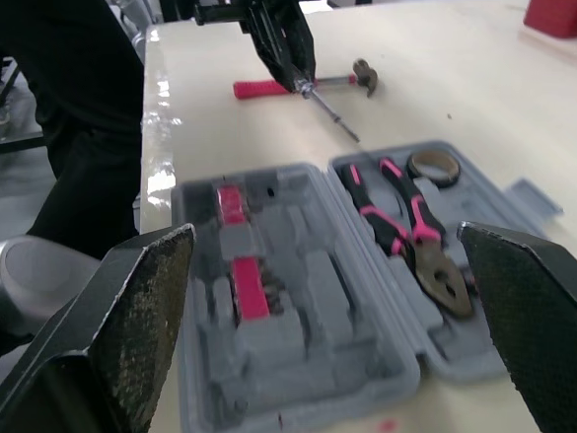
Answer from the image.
Point x=226, y=21 sits 0.29 m from the camera.
Point x=429, y=314 sits 0.22 m from the camera.
The pink-handled hammer at pixel x=262, y=89 sits 0.45 m from the camera.
Point x=397, y=339 sits 0.21 m from the camera.
